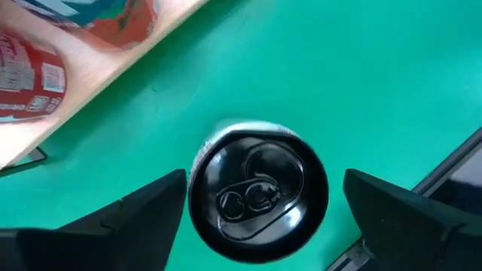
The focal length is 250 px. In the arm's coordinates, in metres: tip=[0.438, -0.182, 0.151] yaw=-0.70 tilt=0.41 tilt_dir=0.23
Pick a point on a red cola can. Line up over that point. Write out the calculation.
Red cola can: pixel (46, 76)
Where the gripper would land: (266, 180)
Offset right in the image ≈ -0.121 m
Offset up in the image ≈ 0.056 m
Image right, in the arm's axes = (cos(yaw), sin(yaw)) = (cos(-0.70), sin(-0.70)) = (0.765, -0.644)
Image up, in the arm's axes = (-sin(yaw), cos(yaw)) = (0.644, 0.765)
Move = offset right · image right + offset up · image up = -0.121 · (0.765, -0.644) + 0.056 · (0.644, 0.765) = (-0.057, 0.121) m
Target = tip + move = (0.438, -0.182) + (-0.057, 0.121) = (0.381, -0.061) m
Length of the move = √((-0.057)² + 0.121²) = 0.134 m
Already lined up (within 0.02 m)? 0.134 ≥ 0.02, so no
